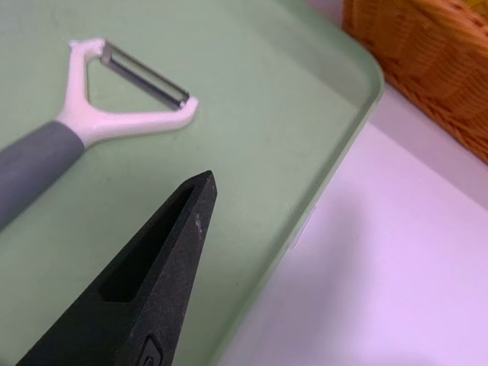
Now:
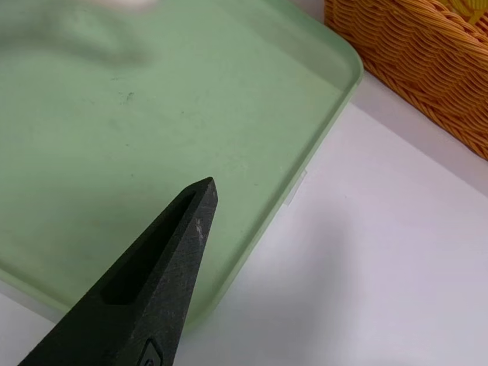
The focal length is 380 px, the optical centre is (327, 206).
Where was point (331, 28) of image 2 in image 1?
[349, 35]
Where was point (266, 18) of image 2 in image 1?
[277, 21]
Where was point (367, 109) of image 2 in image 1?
[386, 129]
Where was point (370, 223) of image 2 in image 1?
[384, 266]
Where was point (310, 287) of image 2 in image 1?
[314, 347]
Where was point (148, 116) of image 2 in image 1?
[136, 142]
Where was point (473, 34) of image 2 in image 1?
out of view
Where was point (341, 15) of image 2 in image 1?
[362, 21]
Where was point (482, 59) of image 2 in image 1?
out of view
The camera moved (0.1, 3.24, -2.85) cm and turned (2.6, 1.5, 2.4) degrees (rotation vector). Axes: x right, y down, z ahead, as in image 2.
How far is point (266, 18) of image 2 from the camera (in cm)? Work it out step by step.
Match in image 1: (277, 21)
Lens distortion: small
With the camera's turn undone = (277, 21) rotated by (-2.6, -1.5, -2.4) degrees = (261, 44)
Shift in y = 44 − 18 = 26 px
Pixels from centre = 44 − 206 = -162 px
Depth = (focal length × move down − pixels from centre × move ahead) ÷ shift = (380 × 3.24 − (-162) × (-2.85)) ÷ 26 = (1231.2 − 461.7) ÷ 26 = 769.5 ÷ 26 = 29.6 cm
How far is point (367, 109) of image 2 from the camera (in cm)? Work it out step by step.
Match in image 1: (386, 129)
Lens distortion: small
With the camera's turn undone = (386, 129) rotated by (-2.6, -1.5, -2.4) degrees = (373, 145)
Shift in y = 145 − 109 = 36 px
Pixels from centre = 145 − 206 = -61 px
Depth = (focal length × move down − pixels from centre × move ahead) ÷ shift = (380 × 3.24 − (-61) × (-2.85)) ÷ 36 = (1231.2 − 173.85) ÷ 36 = 1057.35 ÷ 36 = 29.4 cm
